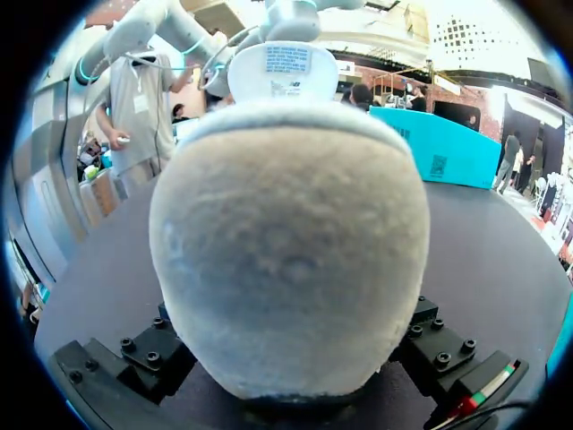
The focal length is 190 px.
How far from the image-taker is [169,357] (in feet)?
0.134

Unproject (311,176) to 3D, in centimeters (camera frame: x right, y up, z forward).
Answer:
(0.2, 0.9, 3.8)

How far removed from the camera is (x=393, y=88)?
427.4 centimetres

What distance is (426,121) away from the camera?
10.62 inches

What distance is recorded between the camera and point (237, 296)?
0.124 ft

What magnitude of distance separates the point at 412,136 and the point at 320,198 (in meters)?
0.426

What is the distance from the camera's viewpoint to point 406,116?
1.099ft

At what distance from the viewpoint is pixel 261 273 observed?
3.7 cm

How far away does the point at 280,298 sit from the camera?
38 mm

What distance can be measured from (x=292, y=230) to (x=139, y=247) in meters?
0.240

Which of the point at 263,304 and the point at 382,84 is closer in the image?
the point at 263,304

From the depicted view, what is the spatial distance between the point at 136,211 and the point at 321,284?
36.0 cm

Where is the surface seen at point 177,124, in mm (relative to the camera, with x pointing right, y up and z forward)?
(-1717, 1363, 2009)

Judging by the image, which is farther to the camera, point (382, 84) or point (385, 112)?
point (382, 84)

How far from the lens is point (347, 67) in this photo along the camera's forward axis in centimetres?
446.1

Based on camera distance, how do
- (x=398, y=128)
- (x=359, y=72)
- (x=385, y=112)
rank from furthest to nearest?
(x=359, y=72)
(x=385, y=112)
(x=398, y=128)

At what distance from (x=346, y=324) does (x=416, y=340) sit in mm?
38

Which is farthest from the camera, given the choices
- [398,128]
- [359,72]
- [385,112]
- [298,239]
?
[359,72]

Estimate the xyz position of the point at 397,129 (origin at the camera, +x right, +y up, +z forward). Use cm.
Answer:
(24.9, 22.9, 38.8)

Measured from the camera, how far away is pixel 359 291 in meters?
0.040

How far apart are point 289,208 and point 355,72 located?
6794 millimetres

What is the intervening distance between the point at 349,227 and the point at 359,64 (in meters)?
6.861

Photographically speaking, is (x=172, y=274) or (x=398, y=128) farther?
(x=398, y=128)
